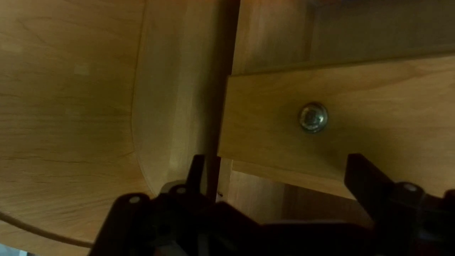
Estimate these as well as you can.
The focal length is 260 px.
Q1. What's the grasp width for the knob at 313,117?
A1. 1.8 centimeters

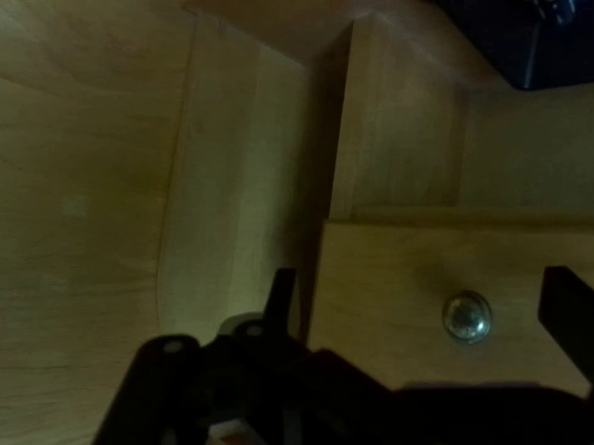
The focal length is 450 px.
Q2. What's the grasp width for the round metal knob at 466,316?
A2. 2.0 centimeters

